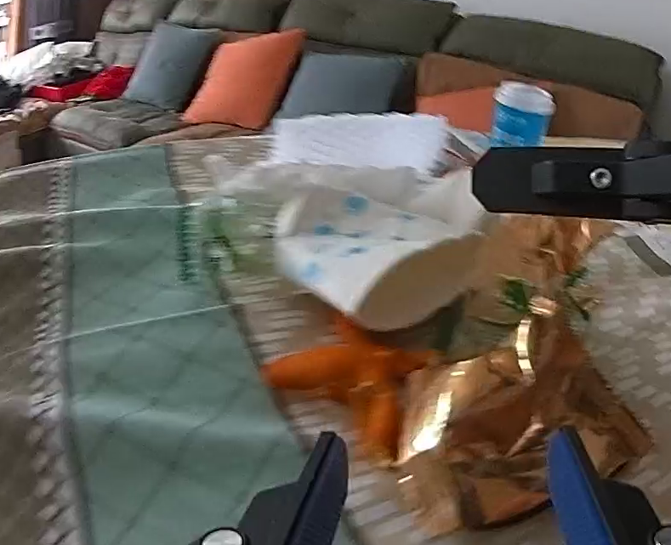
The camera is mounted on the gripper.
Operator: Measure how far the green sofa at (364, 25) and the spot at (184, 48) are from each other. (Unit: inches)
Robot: Approximately 31.0 inches.
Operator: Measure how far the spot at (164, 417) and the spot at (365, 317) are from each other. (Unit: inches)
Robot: Approximately 3.3 inches.
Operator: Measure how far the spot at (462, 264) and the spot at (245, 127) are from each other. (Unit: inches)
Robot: Approximately 65.6 inches.
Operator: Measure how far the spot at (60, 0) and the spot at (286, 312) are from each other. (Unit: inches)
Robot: Approximately 145.3 inches.
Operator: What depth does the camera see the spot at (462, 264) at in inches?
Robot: Its depth is about 8.4 inches.
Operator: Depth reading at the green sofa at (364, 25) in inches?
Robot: About 67.5 inches.
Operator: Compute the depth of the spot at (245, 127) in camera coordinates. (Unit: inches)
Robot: 69.2 inches or so.
